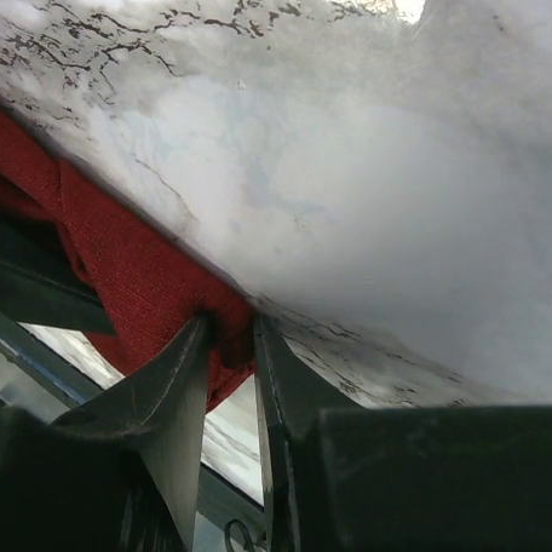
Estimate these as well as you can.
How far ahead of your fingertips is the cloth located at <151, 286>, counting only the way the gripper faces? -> About 0.8 centimetres along the axis.
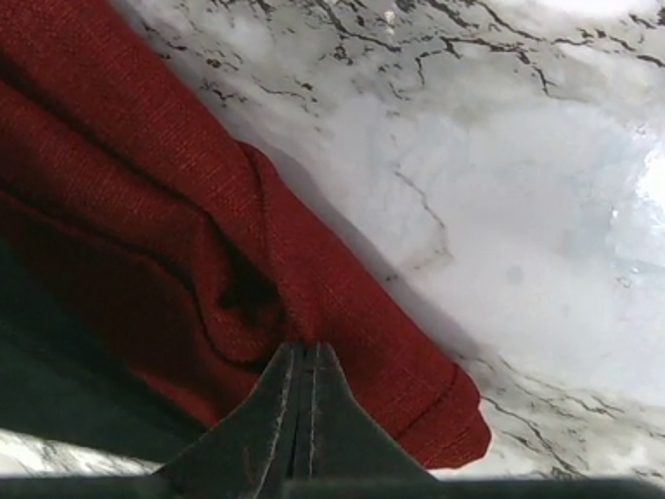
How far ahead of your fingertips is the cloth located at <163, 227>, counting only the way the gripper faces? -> About 2.6 centimetres along the axis.
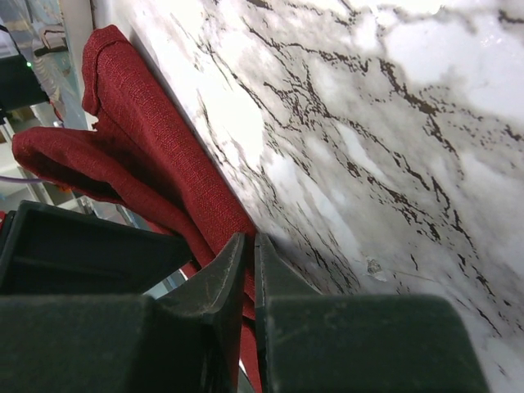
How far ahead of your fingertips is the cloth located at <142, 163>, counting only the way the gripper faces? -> About 5.3 centimetres along the axis.
